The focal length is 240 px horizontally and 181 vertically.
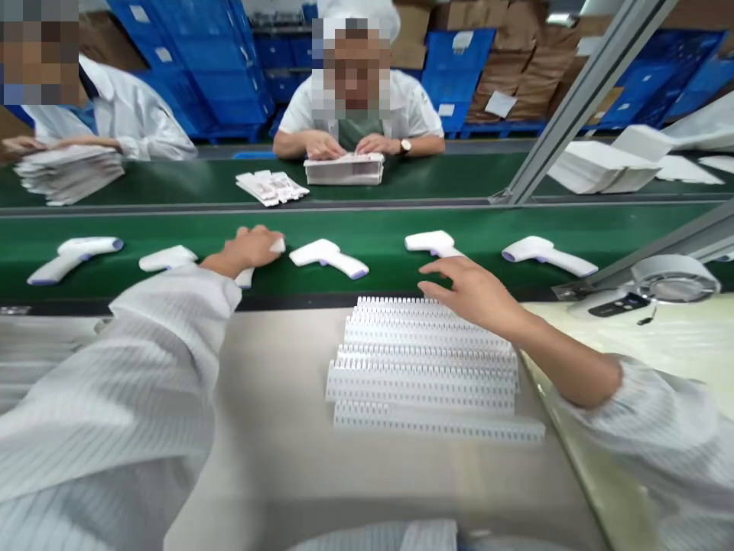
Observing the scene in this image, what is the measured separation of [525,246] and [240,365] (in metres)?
0.545

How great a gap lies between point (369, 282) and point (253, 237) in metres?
0.227

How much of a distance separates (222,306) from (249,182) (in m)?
0.541

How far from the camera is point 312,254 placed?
45.2 centimetres

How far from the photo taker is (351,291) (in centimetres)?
41.9

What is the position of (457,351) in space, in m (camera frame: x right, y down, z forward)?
(0.124, 0.137, 0.326)

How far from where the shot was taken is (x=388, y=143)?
25.76 inches

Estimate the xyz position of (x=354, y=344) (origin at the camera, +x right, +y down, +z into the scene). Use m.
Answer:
(-0.018, 0.127, 0.336)

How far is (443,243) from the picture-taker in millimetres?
460

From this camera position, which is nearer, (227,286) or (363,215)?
(227,286)

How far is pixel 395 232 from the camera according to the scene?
59.7 cm

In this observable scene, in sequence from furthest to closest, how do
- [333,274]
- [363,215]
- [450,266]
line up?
[363,215], [333,274], [450,266]

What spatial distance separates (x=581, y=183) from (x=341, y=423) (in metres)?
0.851

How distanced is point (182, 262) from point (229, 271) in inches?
7.70

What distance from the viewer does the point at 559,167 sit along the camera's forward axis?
0.618 m

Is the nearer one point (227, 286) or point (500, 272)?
point (227, 286)

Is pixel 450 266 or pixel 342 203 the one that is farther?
pixel 342 203

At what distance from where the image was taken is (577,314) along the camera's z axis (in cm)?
35.6

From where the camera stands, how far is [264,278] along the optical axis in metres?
0.469

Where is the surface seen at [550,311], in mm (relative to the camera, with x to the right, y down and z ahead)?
(286, 73, 365)

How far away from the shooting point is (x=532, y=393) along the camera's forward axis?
30.4cm

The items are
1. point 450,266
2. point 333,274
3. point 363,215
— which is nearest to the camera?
point 450,266

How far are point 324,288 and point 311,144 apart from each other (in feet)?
1.638
